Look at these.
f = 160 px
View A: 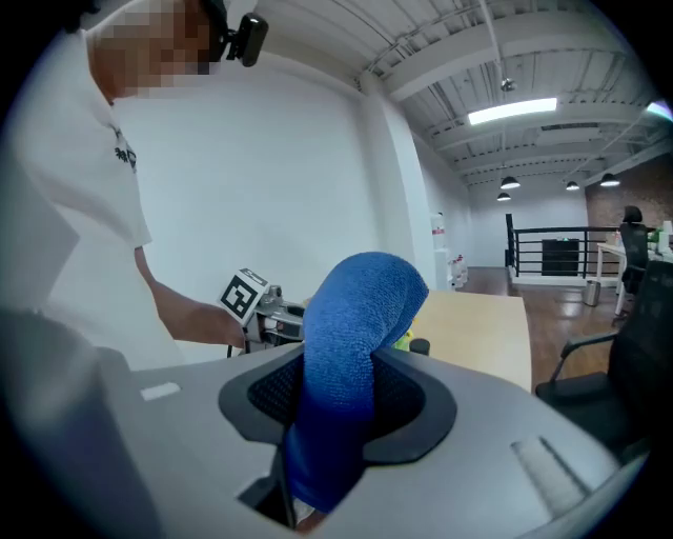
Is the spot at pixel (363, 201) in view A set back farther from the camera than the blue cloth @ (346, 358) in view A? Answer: yes
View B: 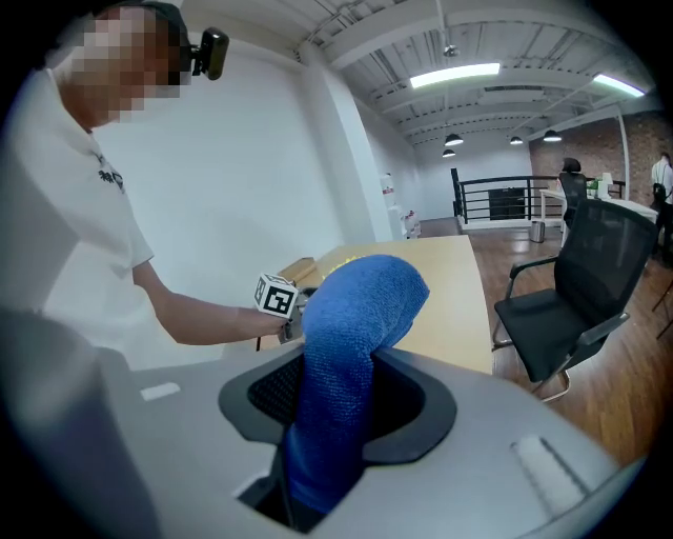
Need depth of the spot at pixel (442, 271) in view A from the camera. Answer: 180.9 cm
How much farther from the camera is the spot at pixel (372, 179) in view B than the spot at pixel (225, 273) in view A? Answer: 87.0 cm
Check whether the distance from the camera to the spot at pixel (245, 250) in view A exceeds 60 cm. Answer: yes
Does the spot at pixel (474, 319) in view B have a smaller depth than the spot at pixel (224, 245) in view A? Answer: yes
